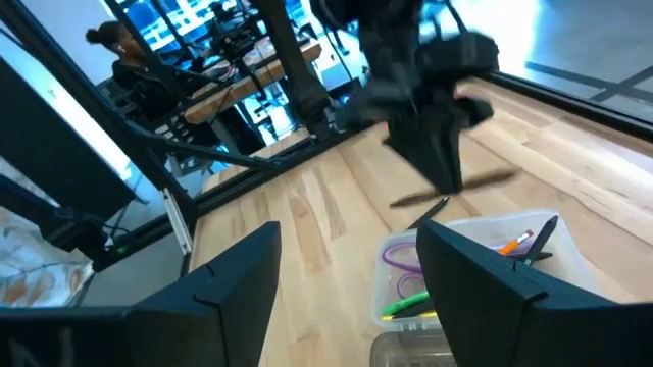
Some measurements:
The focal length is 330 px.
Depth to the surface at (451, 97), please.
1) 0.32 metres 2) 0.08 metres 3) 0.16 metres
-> 1
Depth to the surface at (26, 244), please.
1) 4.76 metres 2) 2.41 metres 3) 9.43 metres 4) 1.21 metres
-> 2
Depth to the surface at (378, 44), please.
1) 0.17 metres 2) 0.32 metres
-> 2
